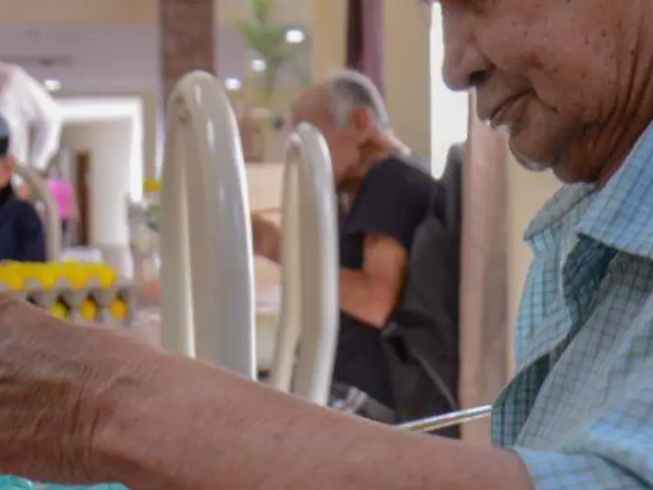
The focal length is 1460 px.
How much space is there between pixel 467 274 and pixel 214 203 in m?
2.70

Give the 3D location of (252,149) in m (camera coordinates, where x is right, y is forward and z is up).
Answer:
(-0.38, 7.46, 0.49)

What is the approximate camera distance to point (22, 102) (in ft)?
23.6

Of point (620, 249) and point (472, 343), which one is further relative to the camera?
point (472, 343)

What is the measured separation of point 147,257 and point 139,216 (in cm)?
44

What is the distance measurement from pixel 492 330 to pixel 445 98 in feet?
3.66

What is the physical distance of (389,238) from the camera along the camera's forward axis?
145 inches

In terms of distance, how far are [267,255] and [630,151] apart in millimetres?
2835

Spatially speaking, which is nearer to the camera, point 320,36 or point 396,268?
point 396,268

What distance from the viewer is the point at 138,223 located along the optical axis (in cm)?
641

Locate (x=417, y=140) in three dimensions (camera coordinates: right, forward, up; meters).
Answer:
(0.31, 4.92, 0.35)

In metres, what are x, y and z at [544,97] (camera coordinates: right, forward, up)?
(0.14, 0.95, 0.10)

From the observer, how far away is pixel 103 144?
902 inches

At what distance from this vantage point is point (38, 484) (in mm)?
1005

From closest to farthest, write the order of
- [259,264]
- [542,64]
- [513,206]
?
[542,64], [513,206], [259,264]

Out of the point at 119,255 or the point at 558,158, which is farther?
the point at 119,255

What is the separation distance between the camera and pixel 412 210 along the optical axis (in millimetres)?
3767

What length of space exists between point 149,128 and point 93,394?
17.0 metres

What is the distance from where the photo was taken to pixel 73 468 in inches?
29.3

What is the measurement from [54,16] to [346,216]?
1014cm

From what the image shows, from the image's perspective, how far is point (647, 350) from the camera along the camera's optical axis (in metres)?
0.73

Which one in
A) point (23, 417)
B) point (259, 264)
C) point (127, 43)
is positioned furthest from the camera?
point (127, 43)

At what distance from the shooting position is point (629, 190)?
84 centimetres
